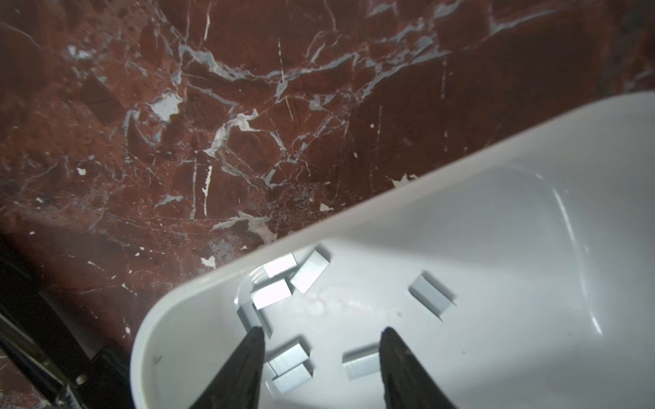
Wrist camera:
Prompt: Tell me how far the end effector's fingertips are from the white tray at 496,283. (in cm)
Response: 12.0 cm

